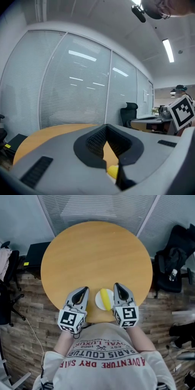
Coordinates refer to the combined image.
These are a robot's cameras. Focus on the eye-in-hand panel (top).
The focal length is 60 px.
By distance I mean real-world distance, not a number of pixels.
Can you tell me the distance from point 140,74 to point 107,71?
157.9cm

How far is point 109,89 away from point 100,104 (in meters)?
0.348

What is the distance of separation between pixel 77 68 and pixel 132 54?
6.857 feet

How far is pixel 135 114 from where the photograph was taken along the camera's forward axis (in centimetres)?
118.5

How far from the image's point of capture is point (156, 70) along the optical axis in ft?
7.278

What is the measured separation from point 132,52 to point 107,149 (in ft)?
9.276

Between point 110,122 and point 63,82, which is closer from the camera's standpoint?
point 63,82

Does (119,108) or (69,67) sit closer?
(69,67)

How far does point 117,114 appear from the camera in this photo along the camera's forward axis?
3.781 feet

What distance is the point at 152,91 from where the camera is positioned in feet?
7.665

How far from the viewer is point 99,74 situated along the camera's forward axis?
102.4 cm

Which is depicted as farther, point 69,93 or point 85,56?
point 85,56

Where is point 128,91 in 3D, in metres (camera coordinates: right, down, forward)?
(0.806, -0.154, 1.337)

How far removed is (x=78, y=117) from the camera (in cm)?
86.9

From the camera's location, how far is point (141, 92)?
1653 millimetres

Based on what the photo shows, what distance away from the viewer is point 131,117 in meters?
1.125

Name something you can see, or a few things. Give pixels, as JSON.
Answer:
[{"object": "corn cob", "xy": [113, 171]}]

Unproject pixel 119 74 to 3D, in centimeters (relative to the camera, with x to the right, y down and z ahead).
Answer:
(48.9, -54.2, 121.6)
